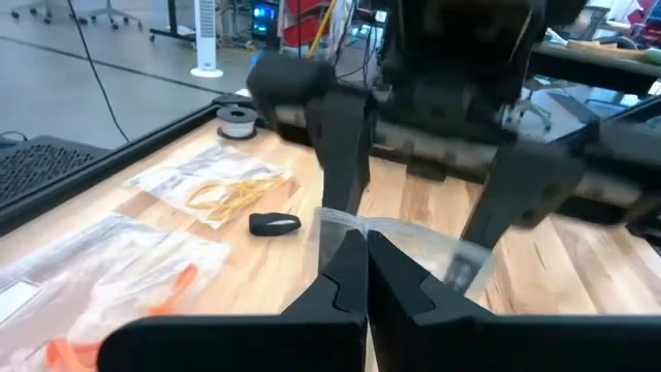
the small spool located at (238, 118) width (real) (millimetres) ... 56
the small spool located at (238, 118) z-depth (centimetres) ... 56.5
